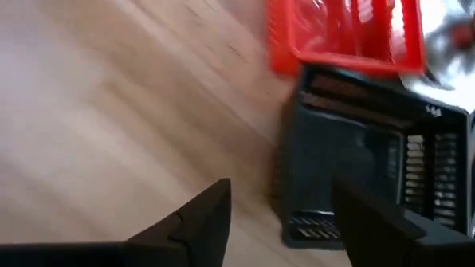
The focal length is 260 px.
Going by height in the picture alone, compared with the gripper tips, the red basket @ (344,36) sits higher.
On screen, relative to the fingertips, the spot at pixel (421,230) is lower.
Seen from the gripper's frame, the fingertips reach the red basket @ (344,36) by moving 6.5 cm to the right, 6.6 cm up and 15.8 cm forward.
